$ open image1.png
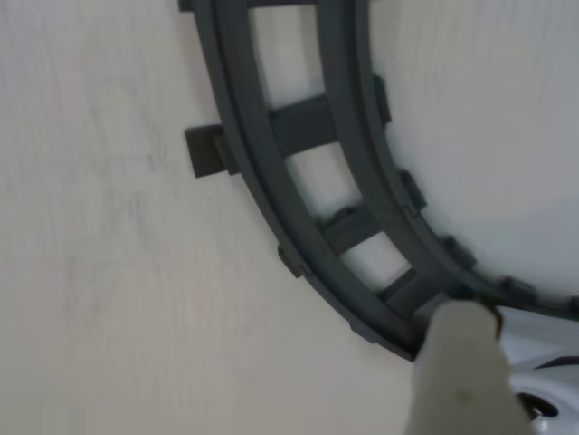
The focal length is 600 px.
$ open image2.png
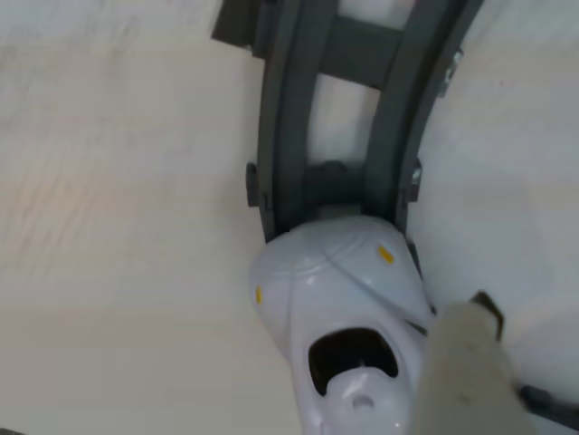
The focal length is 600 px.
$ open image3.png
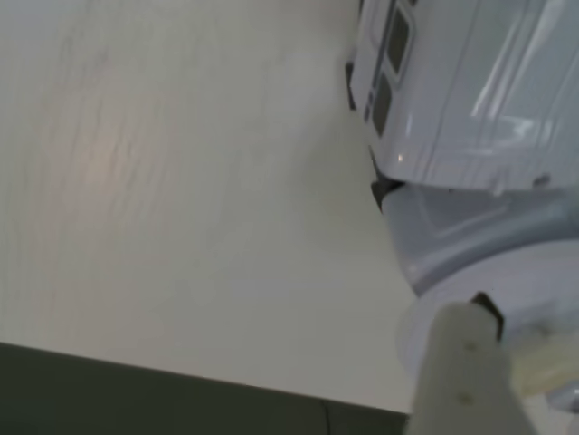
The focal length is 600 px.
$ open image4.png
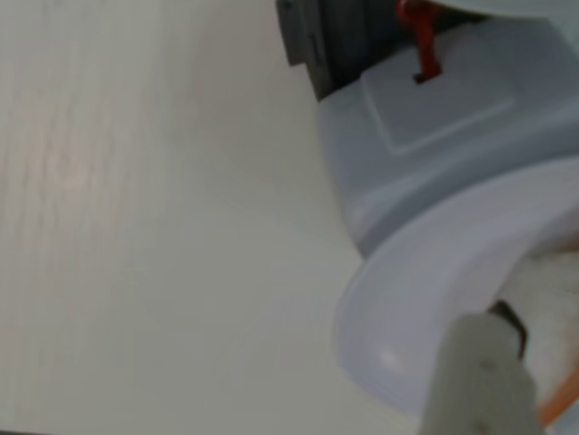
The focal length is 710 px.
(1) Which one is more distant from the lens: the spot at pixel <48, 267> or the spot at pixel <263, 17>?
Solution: spot at pixel <48, 267>
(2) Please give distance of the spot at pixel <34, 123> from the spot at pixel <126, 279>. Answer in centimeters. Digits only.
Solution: 6.3
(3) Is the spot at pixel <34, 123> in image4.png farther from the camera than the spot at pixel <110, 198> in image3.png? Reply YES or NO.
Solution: NO
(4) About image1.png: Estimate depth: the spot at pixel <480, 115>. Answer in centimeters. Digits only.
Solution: 12.0
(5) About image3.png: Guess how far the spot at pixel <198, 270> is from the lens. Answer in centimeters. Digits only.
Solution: 23.4
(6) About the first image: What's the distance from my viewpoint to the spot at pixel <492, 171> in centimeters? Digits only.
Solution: 12.7
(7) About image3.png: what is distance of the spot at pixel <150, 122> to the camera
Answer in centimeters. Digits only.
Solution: 19.2
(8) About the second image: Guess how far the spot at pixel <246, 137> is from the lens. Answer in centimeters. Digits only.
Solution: 15.1
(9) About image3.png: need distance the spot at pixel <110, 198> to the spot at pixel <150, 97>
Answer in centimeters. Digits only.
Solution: 4.4
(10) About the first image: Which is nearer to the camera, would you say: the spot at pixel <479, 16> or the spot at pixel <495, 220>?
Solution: spot at pixel <479, 16>
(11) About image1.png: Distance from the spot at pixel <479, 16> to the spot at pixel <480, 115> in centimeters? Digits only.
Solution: 2.0
